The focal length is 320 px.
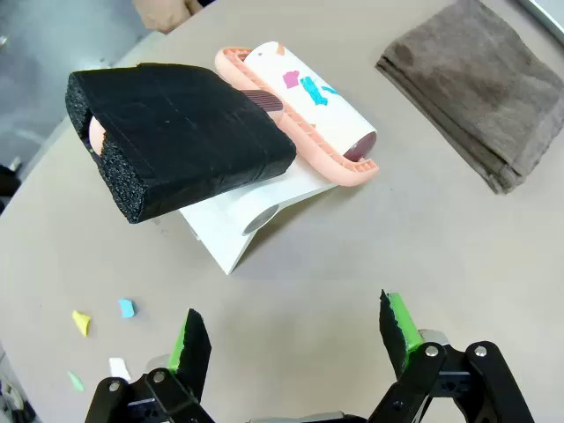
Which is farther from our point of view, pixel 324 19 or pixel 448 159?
pixel 324 19

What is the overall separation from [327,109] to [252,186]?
0.240ft

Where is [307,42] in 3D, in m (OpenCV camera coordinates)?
(0.018, -0.171, 0.261)

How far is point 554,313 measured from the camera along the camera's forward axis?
0.684 ft

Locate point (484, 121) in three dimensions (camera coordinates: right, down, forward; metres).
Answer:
(0.165, -0.090, 0.222)

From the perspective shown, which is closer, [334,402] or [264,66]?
[264,66]

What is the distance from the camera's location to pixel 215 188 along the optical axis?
12.1 cm

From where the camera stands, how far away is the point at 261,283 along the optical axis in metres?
0.243

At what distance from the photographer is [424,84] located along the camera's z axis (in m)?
0.234

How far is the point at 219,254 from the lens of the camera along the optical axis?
9.49 inches

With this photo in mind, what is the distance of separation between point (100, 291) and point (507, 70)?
1.436ft

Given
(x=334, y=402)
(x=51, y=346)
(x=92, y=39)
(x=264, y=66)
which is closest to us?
(x=264, y=66)

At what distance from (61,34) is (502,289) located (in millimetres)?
1455

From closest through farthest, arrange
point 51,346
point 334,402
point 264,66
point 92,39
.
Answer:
point 264,66, point 334,402, point 51,346, point 92,39

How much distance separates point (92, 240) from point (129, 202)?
21.8 cm

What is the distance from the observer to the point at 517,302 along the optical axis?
8.47 inches

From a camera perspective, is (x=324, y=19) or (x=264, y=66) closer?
(x=264, y=66)

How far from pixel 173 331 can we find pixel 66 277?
5.29 inches

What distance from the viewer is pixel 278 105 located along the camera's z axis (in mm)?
176

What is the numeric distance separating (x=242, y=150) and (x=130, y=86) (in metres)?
0.055

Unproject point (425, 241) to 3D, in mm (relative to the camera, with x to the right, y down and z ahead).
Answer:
(106, 11, 231)

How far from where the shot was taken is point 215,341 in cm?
24.2

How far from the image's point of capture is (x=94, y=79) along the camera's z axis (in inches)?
4.04
